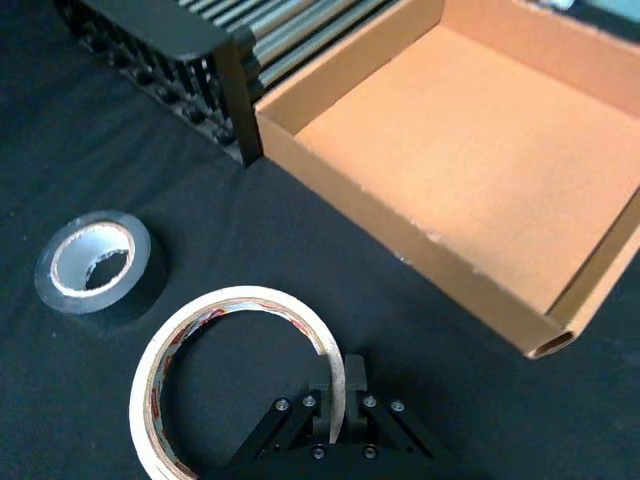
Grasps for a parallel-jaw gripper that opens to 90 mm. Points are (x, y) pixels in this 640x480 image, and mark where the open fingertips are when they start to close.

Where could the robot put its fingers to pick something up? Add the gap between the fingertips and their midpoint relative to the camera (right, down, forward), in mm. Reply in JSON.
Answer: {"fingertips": [[48, 331], [164, 222]], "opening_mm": 82, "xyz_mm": [-117, 15, 216]}

